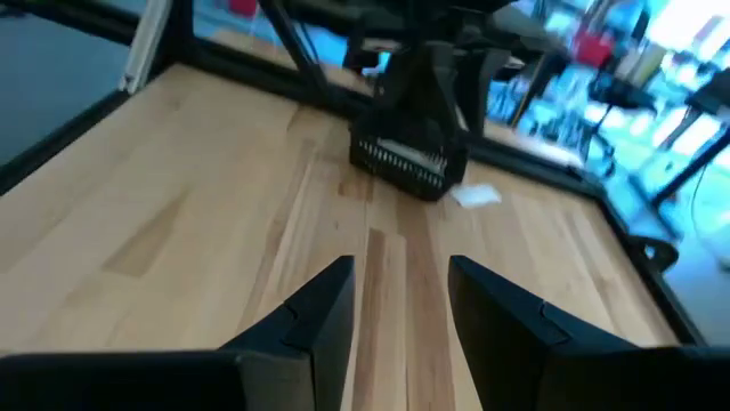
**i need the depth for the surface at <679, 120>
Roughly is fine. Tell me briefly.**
Looking through the camera, the surface at <679, 120> is about 3.29 metres away.

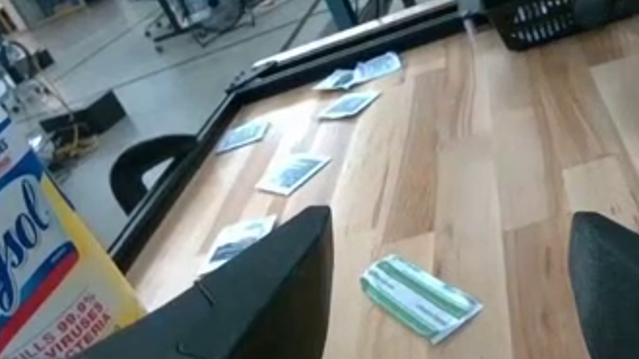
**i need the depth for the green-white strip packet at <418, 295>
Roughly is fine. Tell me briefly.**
Looking through the camera, the green-white strip packet at <418, 295> is about 0.37 metres away.

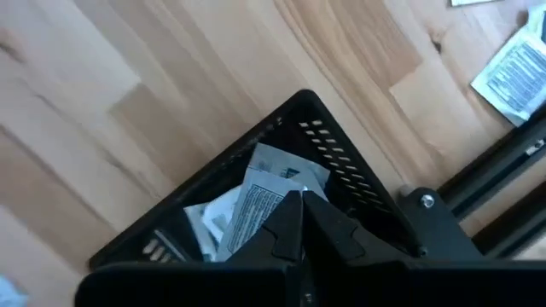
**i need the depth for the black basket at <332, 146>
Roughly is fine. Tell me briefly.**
Looking through the camera, the black basket at <332, 146> is about 0.17 metres away.

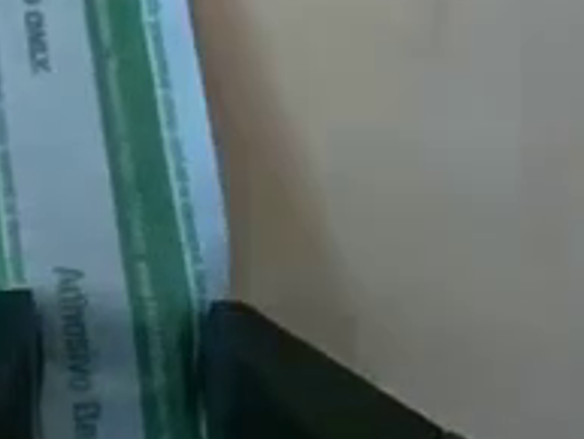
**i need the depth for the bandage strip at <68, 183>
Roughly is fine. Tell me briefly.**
Looking through the camera, the bandage strip at <68, 183> is about 0.11 metres away.

